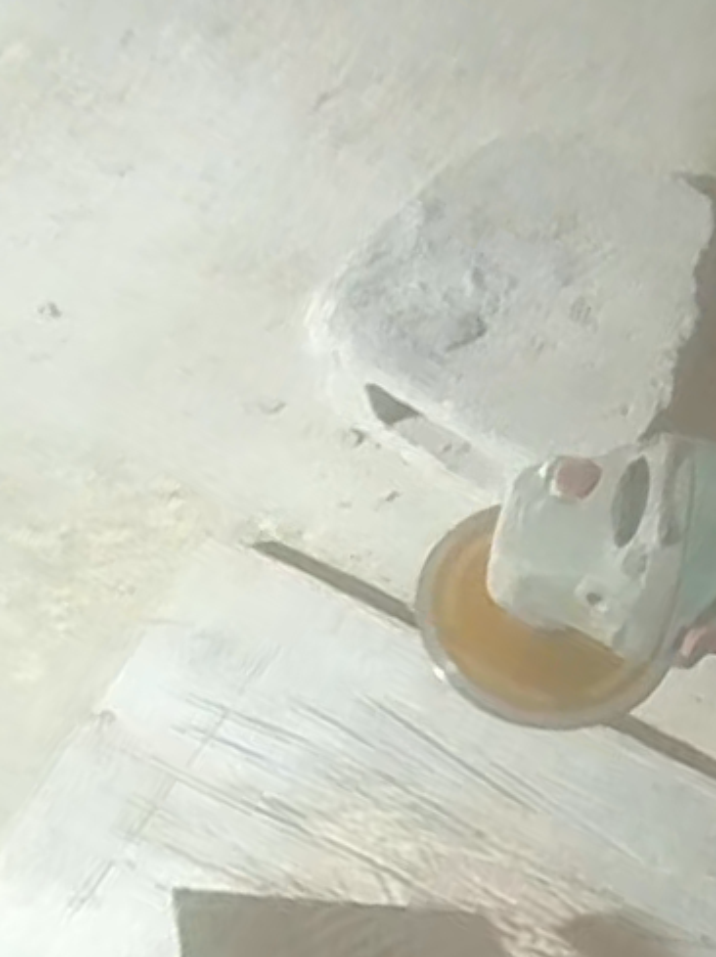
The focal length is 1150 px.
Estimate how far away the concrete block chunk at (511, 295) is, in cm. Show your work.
Edge pixels: (310, 312), (698, 312)
Actual span ≈ 21.9 cm
Span in pixels = 698 − 310 = 388 px
Depth = focal length × actual span / span in pixels = 1150 × 21.9 / 388 = 64.9 cm
